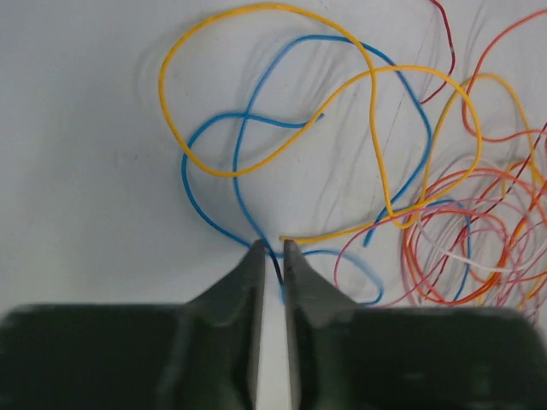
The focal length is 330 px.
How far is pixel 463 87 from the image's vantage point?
7.63 inches

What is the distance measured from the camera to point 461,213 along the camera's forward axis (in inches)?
8.33

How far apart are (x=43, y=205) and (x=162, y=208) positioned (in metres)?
0.041

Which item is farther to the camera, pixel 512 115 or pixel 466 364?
pixel 512 115

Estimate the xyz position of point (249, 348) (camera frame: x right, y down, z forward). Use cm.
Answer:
(-0.7, 3.5, 8.4)

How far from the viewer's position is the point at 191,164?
13.6 cm

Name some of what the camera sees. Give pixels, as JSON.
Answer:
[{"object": "yellow cable", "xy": [162, 81]}, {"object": "blue cable", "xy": [185, 166]}]

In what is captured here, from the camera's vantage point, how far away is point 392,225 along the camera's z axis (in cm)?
19.1

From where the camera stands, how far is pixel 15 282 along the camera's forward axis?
11.8 centimetres

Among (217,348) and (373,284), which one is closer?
(217,348)

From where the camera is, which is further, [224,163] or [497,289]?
[497,289]

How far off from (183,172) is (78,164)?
37mm

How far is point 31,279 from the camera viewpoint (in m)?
0.120

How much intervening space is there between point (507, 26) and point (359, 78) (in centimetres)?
11.8

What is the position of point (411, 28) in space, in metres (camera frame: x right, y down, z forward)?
(0.069, -0.092, 0.170)

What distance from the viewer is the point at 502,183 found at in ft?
0.744

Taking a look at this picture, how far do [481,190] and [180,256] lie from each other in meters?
0.195

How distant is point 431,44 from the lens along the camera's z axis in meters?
0.177
